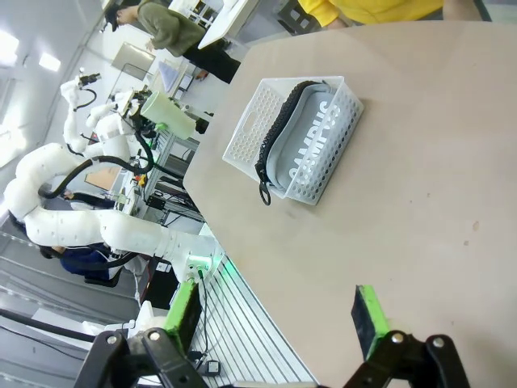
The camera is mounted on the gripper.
1. Find the true width of the cup at pixel (166,112). In cm, please.
Roughly 8.7cm.
2. How much distance separates the camera from the basket at pixel (266,112) (cm)?
I'd say 67.4cm.
3. how far away is the cup at pixel (166,112) from the camera in this shot
In cm, please.
It's about 81.2cm away.
